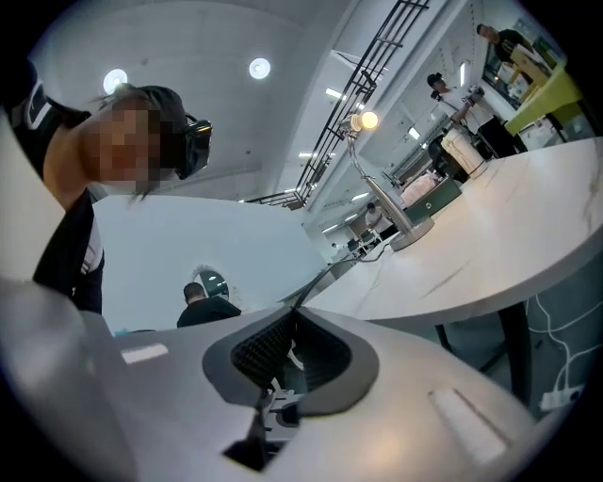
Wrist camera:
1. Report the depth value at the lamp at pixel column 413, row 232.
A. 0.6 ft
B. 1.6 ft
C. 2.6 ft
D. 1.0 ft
D. 1.0 ft
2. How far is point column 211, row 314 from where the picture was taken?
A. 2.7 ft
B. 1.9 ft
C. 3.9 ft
A. 2.7 ft
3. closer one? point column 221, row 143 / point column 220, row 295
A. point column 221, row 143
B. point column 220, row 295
B. point column 220, row 295
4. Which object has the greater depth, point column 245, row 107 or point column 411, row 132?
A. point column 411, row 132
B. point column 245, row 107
B. point column 245, row 107
